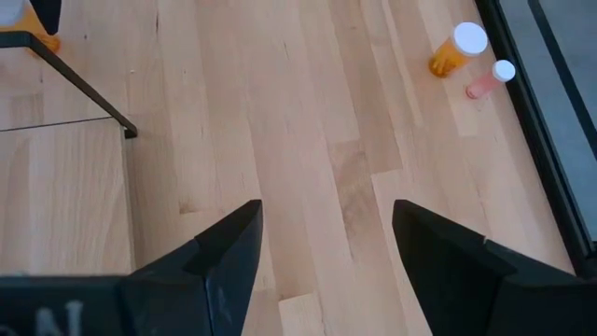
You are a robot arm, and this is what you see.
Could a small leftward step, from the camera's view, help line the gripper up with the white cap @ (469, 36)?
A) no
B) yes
A)
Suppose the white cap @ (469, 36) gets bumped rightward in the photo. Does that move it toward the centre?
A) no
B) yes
A)
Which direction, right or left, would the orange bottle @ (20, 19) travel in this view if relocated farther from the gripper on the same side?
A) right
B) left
B)
